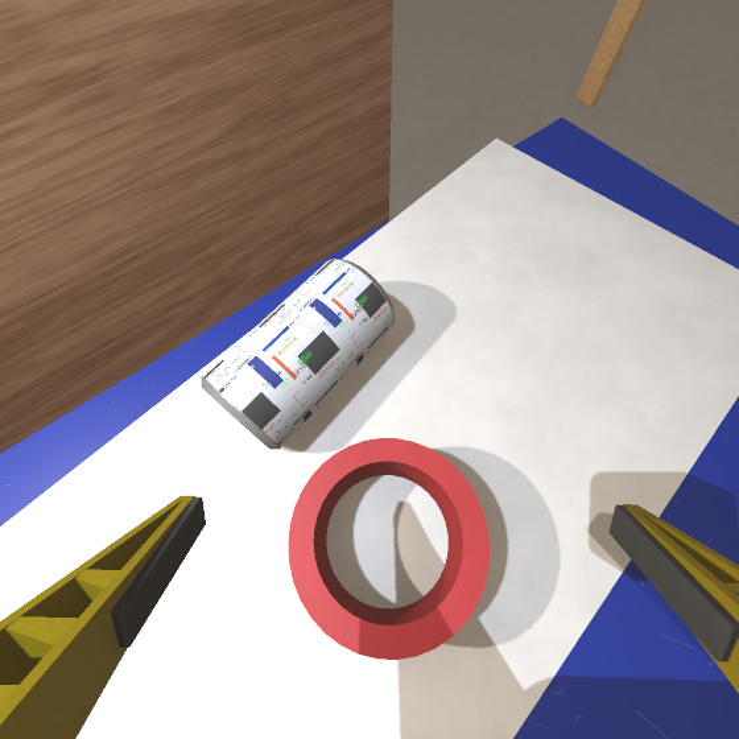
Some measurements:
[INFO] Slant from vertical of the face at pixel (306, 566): 90°
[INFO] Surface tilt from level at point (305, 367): 40°
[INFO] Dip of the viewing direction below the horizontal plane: 65°
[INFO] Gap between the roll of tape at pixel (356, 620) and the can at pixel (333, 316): 3.1 cm
